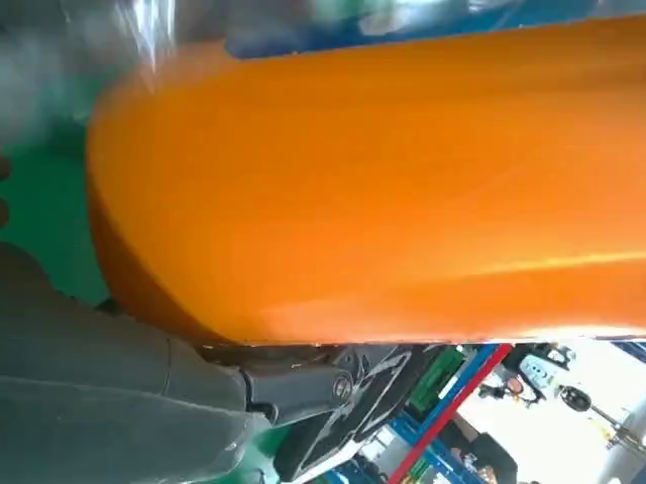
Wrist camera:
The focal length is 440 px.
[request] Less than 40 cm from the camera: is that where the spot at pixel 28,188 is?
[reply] yes
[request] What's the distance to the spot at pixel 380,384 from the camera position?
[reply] 80.6 cm
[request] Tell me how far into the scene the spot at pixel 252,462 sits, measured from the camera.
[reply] 67.8 cm
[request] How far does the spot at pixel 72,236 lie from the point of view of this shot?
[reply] 24.4 cm
